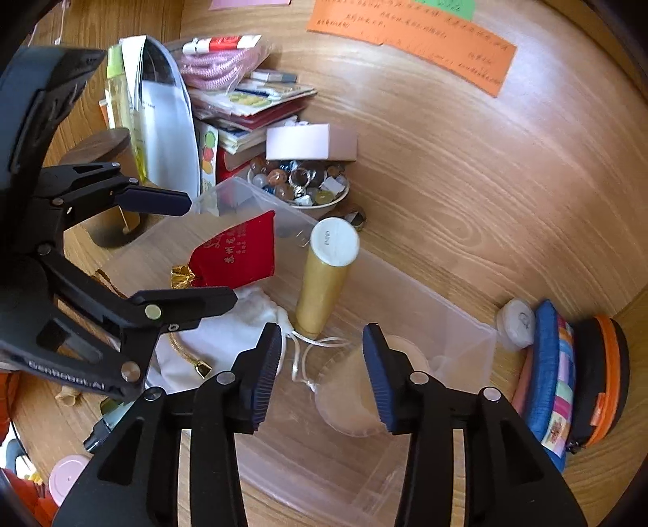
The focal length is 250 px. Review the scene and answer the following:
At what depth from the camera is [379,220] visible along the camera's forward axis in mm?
305

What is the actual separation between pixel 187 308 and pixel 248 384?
5.2 centimetres

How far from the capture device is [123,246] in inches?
8.79

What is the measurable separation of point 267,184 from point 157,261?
5.61 inches

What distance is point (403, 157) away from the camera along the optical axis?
240 mm

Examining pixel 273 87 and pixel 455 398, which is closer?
pixel 455 398

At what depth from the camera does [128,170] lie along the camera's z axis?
7.18 inches

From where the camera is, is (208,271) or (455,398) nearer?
(455,398)

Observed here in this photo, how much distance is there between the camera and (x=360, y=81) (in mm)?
206

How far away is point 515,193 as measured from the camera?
19.1 centimetres

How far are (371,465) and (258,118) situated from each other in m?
0.315

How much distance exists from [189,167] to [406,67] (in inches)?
9.88

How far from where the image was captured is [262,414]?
0.068m

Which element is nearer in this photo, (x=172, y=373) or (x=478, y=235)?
(x=172, y=373)

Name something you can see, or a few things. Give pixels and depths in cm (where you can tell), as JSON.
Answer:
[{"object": "white cap", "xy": [335, 241], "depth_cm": 13.5}, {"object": "round clear lid", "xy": [356, 392]}, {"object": "clear plastic bin", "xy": [466, 324]}, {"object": "small white jar", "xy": [516, 324], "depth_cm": 22.9}, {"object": "white drawstring bag", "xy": [250, 307], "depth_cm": 16.1}, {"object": "blue pouch", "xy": [547, 373]}]

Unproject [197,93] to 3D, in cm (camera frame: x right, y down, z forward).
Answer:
(-12.3, -17.6, 18.3)

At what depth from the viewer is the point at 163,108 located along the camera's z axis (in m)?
0.191

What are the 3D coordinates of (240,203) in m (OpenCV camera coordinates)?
(-0.077, -0.064, 0.229)
